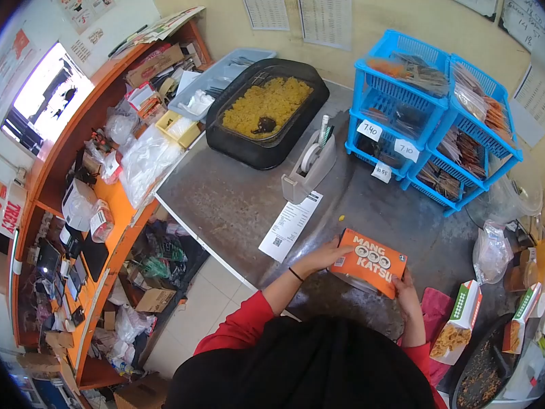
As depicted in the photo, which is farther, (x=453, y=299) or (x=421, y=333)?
(x=453, y=299)

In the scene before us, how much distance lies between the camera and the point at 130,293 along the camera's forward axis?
1040 mm

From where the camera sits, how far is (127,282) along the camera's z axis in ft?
3.539

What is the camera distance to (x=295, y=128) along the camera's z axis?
0.653 meters

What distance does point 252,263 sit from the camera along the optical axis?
0.550 meters

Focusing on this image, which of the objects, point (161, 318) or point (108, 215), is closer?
point (108, 215)

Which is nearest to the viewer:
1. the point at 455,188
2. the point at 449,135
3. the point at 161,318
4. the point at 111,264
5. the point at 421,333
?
the point at 421,333

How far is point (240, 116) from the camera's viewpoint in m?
0.673

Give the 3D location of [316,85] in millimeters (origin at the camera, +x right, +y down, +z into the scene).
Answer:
(156, -438, 674)

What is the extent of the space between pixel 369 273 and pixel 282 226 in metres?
0.269

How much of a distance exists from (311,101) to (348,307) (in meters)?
0.655

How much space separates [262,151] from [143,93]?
0.658 meters

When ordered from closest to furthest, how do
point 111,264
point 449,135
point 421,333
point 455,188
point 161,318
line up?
point 421,333 → point 449,135 → point 455,188 → point 111,264 → point 161,318

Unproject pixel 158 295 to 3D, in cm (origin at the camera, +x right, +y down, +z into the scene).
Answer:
(-71.6, 56.4, 107.8)

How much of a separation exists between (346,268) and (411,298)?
0.492 feet

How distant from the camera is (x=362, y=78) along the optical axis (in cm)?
33.2

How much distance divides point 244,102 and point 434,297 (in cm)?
87.5

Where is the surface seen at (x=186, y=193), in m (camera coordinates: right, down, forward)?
(-0.291, -0.035, 0.674)

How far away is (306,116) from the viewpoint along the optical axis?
66.7 centimetres

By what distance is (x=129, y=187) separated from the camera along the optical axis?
0.698 m

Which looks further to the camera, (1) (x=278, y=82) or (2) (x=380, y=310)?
(1) (x=278, y=82)

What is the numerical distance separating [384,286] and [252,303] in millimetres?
266

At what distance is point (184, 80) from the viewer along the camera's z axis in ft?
2.872
